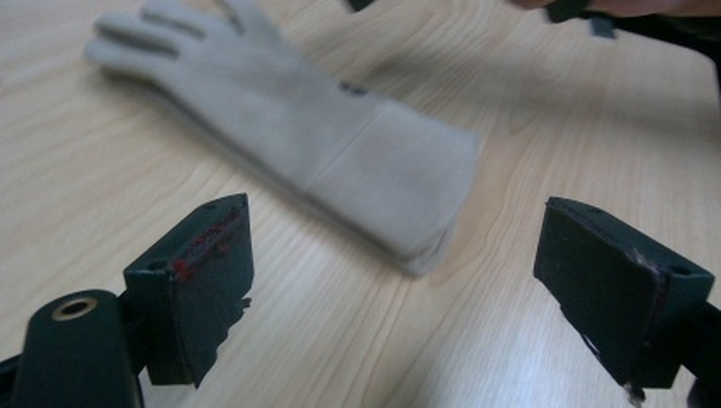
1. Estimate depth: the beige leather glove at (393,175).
6.9in
